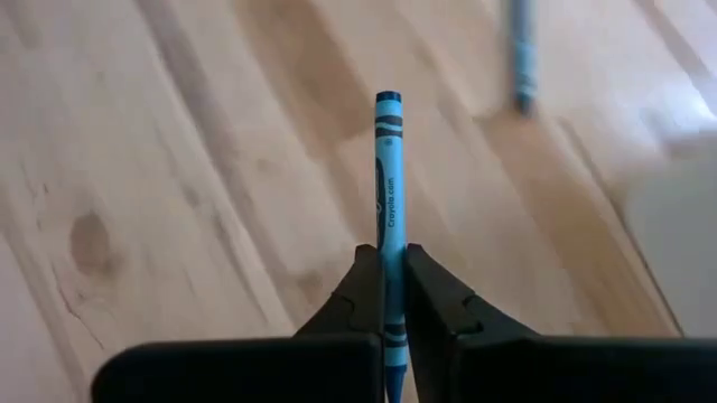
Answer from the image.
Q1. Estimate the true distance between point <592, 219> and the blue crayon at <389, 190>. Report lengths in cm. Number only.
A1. 14.8

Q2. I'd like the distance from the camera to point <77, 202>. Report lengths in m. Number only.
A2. 0.169

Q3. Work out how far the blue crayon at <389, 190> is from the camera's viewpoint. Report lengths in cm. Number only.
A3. 9.8

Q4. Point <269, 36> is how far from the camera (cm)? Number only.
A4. 19.5

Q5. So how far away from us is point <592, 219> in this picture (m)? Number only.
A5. 0.192

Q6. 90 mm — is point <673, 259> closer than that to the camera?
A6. No

